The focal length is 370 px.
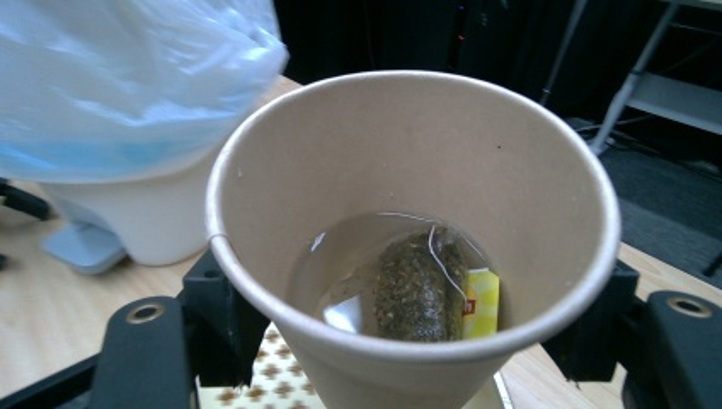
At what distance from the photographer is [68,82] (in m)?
0.214

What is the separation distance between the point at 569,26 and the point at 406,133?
2.166 metres

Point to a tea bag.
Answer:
[416, 290]

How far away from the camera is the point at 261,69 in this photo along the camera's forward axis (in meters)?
0.271

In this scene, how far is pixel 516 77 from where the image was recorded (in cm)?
208.2

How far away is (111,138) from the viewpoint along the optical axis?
237 mm

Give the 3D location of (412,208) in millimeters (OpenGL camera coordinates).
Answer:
(19, -2, -136)

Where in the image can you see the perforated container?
[264, 375]

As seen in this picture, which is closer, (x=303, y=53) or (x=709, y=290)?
(x=709, y=290)

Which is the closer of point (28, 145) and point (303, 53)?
point (28, 145)

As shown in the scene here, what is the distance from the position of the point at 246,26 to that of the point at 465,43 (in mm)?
1543

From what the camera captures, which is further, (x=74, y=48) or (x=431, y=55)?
(x=431, y=55)

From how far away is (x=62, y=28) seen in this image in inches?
7.84

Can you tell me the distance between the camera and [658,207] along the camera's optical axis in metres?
1.526

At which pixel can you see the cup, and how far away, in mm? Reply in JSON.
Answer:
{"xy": [409, 154], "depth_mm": 115}

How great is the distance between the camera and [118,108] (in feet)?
0.754

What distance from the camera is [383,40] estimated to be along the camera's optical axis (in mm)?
1717

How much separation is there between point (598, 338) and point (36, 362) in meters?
0.366

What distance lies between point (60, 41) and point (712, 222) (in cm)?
201.8

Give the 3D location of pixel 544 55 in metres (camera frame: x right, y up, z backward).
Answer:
(0.980, 0.793, -1.962)
